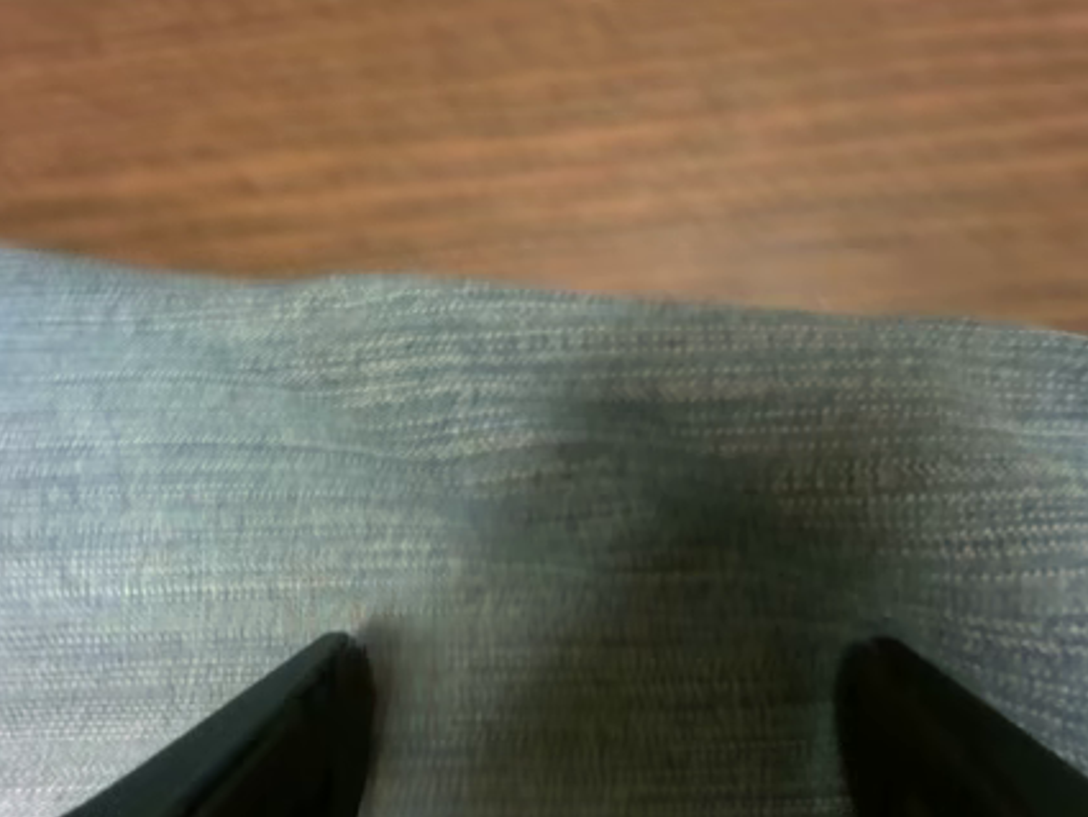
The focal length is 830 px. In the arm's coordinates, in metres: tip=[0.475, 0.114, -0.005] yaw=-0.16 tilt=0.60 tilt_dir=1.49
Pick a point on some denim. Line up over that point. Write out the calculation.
Denim: at (147, 475)
Going straight down, the gripper lands at: (604, 677)
Offset right in the picture: about -0.063 m
Offset up in the picture: about 0.024 m
Picture right, in the arm's axes = (cos(yaw), sin(yaw)) = (cos(-0.16), sin(-0.16)) = (0.987, -0.159)
Picture up, in the arm's axes = (-sin(yaw), cos(yaw)) = (0.159, 0.987)
Move = offset right * picture right + offset up * picture up = -0.063 * (0.987, -0.159) + 0.024 * (0.159, 0.987) = (-0.058, 0.034) m
Target = tip + move = (0.475, 0.114) + (-0.058, 0.034) = (0.417, 0.148) m
Distance to move = sqrt((-0.058)^2 + 0.034^2) = 0.067 m
Lined up already (within 0.02 m)? 0.067 >= 0.02, so no
